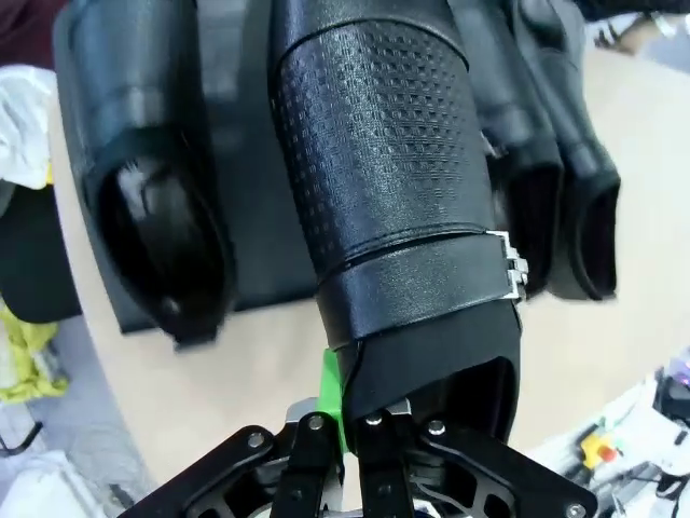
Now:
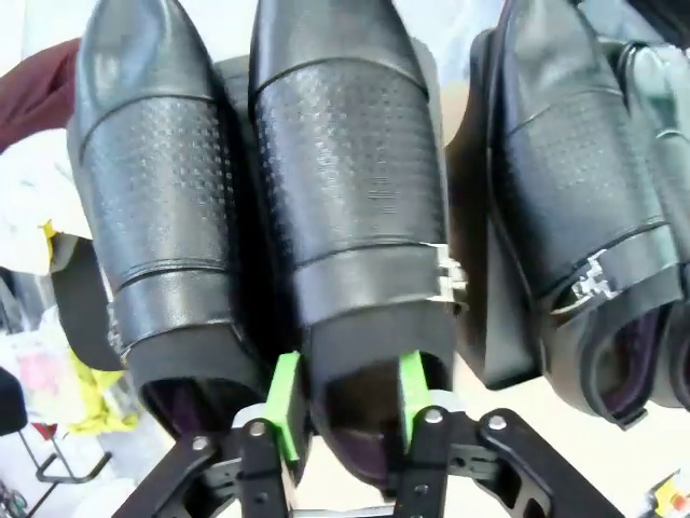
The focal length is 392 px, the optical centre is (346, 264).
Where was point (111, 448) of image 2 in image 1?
[41, 417]
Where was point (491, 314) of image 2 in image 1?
hidden
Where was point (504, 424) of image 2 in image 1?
on the gripper
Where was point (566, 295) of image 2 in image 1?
hidden
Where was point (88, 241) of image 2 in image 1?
[26, 189]
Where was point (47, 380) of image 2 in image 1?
out of view
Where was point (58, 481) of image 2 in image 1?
out of view
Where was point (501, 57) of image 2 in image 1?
out of view
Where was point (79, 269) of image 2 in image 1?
[15, 218]
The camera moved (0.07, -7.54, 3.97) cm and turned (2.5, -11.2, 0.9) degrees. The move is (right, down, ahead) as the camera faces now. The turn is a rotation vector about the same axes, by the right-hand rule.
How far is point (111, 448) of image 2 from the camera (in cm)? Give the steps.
Same point in image 1: (41, 417)
Lens distortion: too large to triangulate
Depth by eye ~ 127.9 cm
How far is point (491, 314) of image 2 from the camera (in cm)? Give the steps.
Same point in image 1: hidden, so can't triangulate
Depth by eye ~ 25.8 cm
